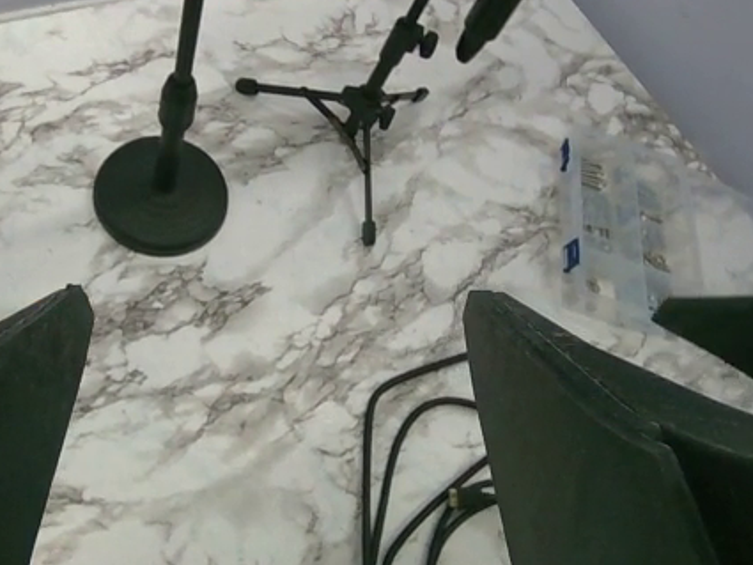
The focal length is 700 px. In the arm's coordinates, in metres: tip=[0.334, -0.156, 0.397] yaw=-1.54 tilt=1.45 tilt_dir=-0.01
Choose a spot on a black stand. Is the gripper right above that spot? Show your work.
Black stand: pixel (158, 188)
Where the gripper would land: (145, 546)
Gap right in the picture ≈ -0.023 m
Gap up in the picture ≈ 0.260 m
Picture right, in the arm's axes = (cos(yaw), sin(yaw)) = (cos(-1.54), sin(-1.54)) = (0.031, -1.000)
Picture up, in the arm's axes = (-sin(yaw), cos(yaw)) = (1.000, 0.031)
Move = gap right · picture right + gap up · picture up = -0.023 · (0.031, -1.000) + 0.260 · (1.000, 0.031) = (0.259, 0.031) m
Target = tip + move = (0.334, -0.156) + (0.259, 0.031) = (0.593, -0.125) m
Distance to move = √(0.259² + 0.031²) = 0.261 m
Lined up (within 0.02 m)? 0.261 ≥ 0.02, so no
